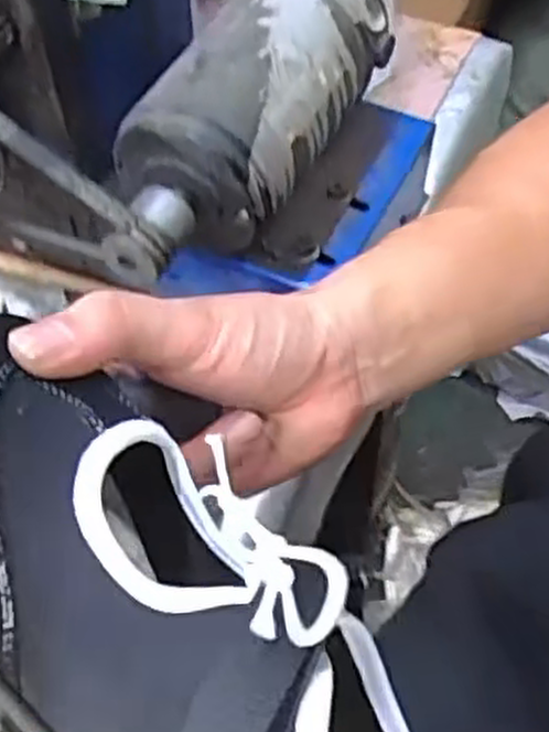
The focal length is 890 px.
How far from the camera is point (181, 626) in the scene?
230mm

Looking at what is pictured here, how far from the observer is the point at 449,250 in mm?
377

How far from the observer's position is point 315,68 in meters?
0.44

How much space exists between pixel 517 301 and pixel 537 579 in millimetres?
155

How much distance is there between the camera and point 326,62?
17.40 inches

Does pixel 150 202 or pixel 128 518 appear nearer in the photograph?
pixel 128 518

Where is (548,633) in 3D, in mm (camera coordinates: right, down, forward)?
(134, 131, 450)

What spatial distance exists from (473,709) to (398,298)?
0.22m

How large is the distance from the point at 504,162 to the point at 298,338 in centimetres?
16.1

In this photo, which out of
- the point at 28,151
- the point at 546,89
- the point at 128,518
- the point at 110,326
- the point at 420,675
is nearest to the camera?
the point at 110,326

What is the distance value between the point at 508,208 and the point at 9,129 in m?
0.23

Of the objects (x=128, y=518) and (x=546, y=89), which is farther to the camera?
(x=546, y=89)

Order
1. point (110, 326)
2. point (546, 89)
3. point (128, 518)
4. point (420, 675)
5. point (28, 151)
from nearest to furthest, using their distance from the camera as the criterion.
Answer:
point (110, 326)
point (128, 518)
point (28, 151)
point (420, 675)
point (546, 89)

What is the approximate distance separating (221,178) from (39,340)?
0.17 m

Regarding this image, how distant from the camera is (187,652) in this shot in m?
0.23

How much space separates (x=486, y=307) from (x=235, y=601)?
0.20 m

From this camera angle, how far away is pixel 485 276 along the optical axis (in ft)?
1.24

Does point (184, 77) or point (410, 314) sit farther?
point (184, 77)

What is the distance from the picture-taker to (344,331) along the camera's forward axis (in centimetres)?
33.3

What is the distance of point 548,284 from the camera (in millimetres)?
394

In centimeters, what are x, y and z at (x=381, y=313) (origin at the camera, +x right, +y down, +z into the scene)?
(4.2, -2.1, 34.7)

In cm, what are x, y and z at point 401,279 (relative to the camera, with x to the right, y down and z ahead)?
(5.1, -3.5, 35.9)

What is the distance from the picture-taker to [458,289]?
37.2cm
